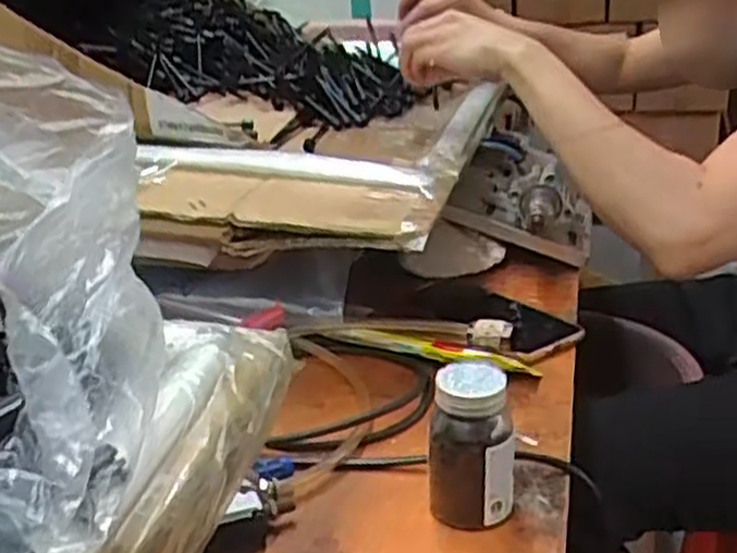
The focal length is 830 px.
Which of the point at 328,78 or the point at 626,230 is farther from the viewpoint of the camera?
the point at 328,78

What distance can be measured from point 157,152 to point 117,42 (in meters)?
0.271

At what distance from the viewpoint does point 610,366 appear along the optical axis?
1.090 meters

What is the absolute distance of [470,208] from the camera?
2.906 ft

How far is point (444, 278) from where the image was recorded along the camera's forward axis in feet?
2.797

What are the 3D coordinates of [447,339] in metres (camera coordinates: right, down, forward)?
(0.062, 0.049, 0.652)

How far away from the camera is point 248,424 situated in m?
0.340

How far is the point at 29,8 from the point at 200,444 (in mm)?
671

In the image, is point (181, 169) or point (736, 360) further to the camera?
point (736, 360)

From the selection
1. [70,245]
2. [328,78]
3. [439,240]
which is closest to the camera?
[70,245]

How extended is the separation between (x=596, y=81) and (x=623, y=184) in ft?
1.681

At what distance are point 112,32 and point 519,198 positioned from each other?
504 millimetres

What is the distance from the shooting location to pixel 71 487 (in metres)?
0.228

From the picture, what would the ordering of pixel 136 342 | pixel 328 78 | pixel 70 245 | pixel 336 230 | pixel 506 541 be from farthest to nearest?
1. pixel 328 78
2. pixel 336 230
3. pixel 506 541
4. pixel 136 342
5. pixel 70 245

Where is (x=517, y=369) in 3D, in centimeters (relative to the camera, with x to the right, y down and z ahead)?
(11.5, 7.2, 64.3)

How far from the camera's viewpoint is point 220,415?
1.079 feet

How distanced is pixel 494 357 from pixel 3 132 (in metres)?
0.407

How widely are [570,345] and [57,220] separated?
1.629 feet

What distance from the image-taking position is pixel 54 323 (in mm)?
269

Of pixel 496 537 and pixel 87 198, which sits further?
pixel 496 537

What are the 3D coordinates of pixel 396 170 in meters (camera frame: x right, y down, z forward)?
(0.025, -0.093, 0.728)

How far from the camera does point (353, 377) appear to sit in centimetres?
66.2

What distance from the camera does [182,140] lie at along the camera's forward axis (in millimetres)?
812
